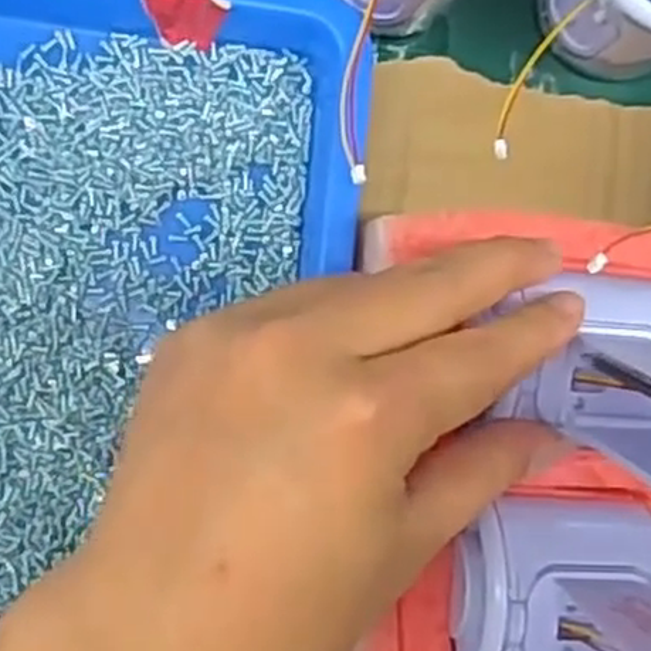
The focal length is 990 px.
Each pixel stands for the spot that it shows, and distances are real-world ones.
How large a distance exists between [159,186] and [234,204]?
0.025 m

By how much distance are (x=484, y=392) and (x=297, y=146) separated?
12.8cm

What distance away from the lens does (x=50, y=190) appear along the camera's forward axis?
0.321 meters

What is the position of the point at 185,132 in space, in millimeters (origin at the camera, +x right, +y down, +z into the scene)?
(-46, -63, 324)

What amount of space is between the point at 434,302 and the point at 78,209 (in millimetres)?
135

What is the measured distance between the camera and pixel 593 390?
275 mm

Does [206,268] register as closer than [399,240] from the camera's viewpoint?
No

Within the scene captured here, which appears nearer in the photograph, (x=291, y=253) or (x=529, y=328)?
(x=529, y=328)

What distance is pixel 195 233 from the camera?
1.076 feet

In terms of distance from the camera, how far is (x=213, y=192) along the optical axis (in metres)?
0.328

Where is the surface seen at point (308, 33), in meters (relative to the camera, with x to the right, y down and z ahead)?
(-0.006, -0.098, 0.333)

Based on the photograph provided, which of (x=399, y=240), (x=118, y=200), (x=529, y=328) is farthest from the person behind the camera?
(x=118, y=200)

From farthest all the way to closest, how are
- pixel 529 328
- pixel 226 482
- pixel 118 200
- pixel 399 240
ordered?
pixel 118 200 > pixel 399 240 > pixel 529 328 > pixel 226 482

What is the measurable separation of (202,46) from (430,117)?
81mm

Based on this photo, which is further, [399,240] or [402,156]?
[402,156]

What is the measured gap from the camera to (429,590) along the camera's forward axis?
291 mm

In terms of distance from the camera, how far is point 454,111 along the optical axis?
34.4 centimetres

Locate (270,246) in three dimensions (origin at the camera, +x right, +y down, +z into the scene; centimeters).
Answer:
(-1.9, -2.6, 32.9)

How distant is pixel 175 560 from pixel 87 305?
0.126 meters

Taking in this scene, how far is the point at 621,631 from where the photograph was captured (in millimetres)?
240

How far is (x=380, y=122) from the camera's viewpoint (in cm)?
34.3

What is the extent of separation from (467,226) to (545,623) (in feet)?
0.373

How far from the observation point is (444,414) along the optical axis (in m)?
0.225
